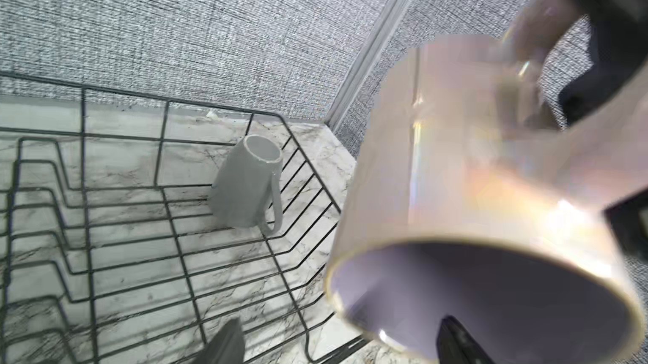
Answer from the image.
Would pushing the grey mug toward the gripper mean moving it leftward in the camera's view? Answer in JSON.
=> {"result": "no"}
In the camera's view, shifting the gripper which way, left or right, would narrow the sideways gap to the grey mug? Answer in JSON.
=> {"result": "left"}
